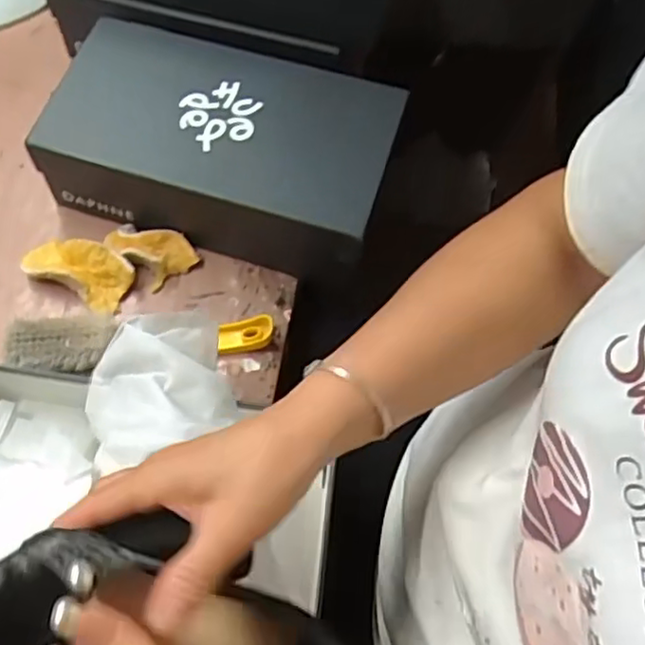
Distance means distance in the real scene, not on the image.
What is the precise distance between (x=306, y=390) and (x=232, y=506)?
0.074 m

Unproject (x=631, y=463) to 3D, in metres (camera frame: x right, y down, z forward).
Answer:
(0.113, 0.053, 0.270)

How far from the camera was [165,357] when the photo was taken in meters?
0.424

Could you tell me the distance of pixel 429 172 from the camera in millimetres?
1289

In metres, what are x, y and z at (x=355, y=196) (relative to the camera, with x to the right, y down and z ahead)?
(0.021, -0.098, 0.523)

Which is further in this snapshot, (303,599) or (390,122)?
(390,122)

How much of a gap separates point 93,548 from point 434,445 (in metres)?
0.251

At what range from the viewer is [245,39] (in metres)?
0.586

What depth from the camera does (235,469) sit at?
317mm

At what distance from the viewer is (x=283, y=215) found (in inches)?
20.45

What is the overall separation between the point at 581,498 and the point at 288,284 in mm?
356

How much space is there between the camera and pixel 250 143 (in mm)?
546

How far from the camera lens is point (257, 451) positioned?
324mm

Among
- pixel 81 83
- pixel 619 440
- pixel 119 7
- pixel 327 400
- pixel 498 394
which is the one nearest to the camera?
pixel 619 440

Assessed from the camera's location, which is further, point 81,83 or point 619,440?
point 81,83

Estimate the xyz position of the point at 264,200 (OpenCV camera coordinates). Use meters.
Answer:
(-0.049, -0.096, 0.517)

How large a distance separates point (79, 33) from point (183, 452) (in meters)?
0.509

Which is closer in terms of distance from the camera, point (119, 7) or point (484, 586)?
point (484, 586)

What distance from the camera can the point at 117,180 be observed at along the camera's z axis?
536 millimetres

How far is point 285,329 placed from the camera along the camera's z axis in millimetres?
584

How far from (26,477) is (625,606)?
1.314 ft

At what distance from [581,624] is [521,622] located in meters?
0.054

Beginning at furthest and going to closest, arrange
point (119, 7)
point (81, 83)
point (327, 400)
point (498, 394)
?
1. point (119, 7)
2. point (81, 83)
3. point (498, 394)
4. point (327, 400)
